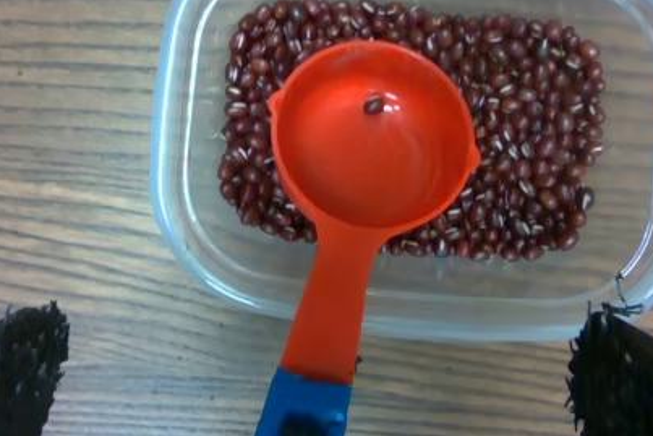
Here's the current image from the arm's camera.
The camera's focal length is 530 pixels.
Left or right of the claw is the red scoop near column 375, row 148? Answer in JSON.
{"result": "right"}
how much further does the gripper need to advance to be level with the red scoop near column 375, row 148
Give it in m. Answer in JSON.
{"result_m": 0.091}
